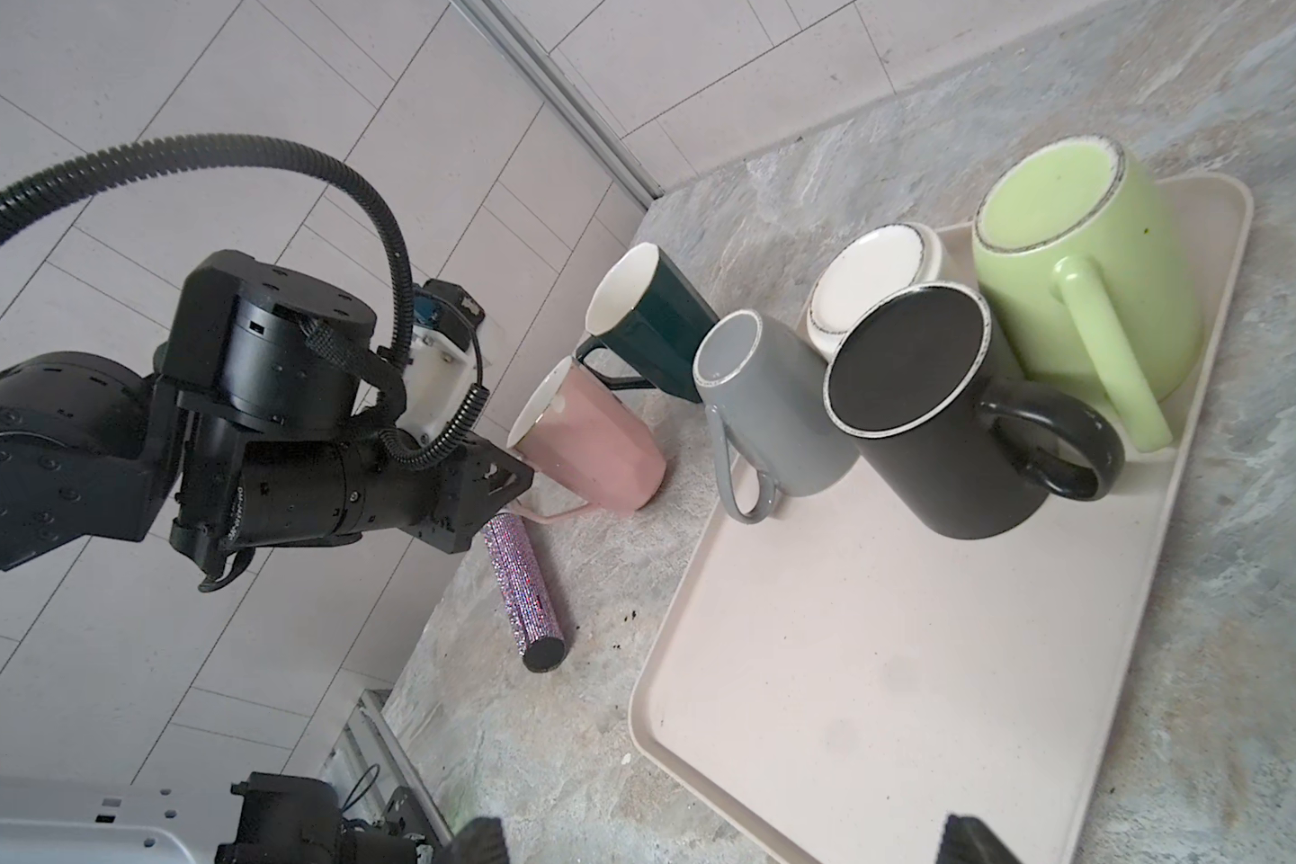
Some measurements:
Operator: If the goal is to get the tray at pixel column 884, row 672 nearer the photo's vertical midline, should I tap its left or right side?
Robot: right
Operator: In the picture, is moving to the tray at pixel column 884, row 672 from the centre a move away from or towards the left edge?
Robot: away from
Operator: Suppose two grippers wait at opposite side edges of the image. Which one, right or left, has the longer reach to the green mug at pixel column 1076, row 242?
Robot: left
